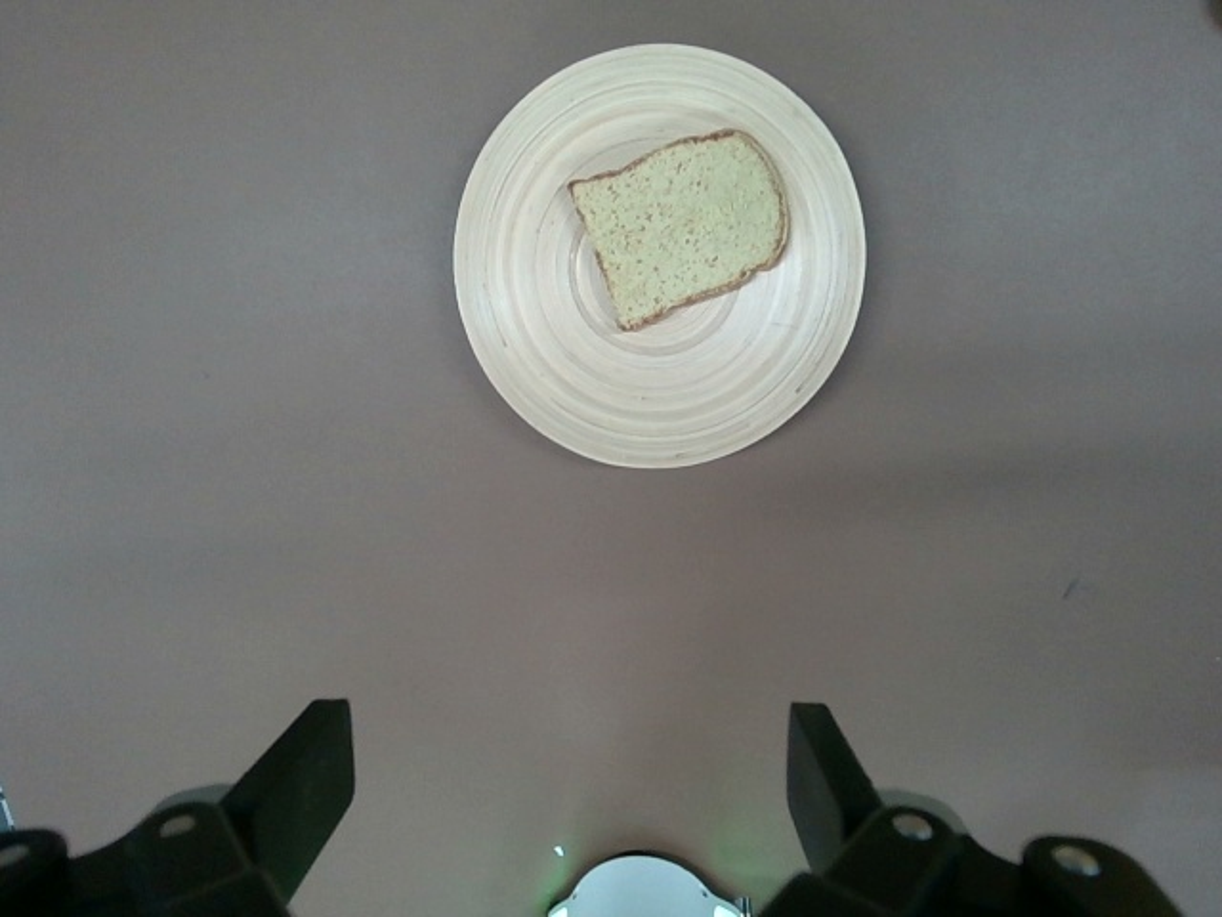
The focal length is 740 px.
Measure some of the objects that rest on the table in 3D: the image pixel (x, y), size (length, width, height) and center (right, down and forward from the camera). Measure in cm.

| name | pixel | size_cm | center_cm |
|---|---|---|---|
| white round plate | [713, 379] | [29.5, 29.4, 4.1] | [3.3, -14.3, 56.1] |

